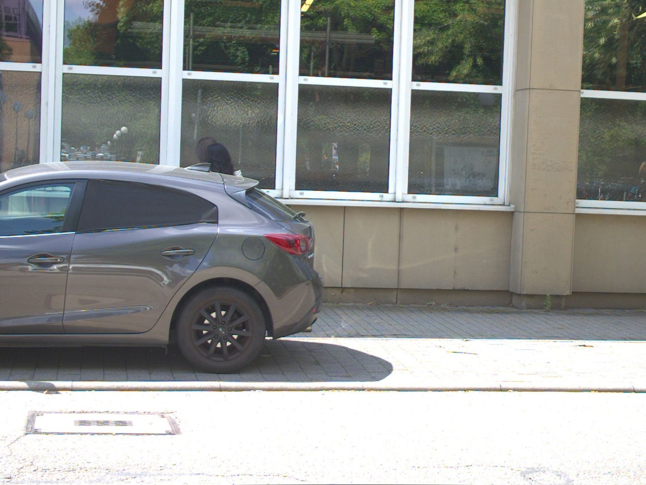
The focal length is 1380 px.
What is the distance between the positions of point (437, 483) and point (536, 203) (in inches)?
295

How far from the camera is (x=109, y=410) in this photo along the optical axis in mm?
8641

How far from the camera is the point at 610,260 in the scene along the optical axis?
1450 cm

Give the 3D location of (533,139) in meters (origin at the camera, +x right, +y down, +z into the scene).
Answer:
(2.15, -1.05, 14.09)

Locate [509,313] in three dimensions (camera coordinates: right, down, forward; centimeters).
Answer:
(188, 71, 1388)

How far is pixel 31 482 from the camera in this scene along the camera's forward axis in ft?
21.9

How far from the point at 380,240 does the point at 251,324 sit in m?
4.36

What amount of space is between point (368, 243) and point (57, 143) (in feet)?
10.7

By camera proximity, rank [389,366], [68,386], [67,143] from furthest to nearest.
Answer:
[67,143] > [389,366] > [68,386]

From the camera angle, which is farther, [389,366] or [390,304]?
[390,304]

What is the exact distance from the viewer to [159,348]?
9.92 metres

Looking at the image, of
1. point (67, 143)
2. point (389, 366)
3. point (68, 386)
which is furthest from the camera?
point (67, 143)

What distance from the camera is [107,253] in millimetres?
9736

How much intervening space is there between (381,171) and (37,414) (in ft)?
23.6

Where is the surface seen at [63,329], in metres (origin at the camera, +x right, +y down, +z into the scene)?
(-1.83, 0.61, 9.79)

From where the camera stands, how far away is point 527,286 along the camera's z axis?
14160 mm

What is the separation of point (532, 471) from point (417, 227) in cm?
704

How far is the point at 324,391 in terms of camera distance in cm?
962

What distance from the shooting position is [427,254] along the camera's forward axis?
14.2 metres

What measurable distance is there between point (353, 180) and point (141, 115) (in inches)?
102

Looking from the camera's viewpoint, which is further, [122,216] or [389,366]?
[389,366]

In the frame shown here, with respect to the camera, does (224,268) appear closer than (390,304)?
Yes

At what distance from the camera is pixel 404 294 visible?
14.2 m
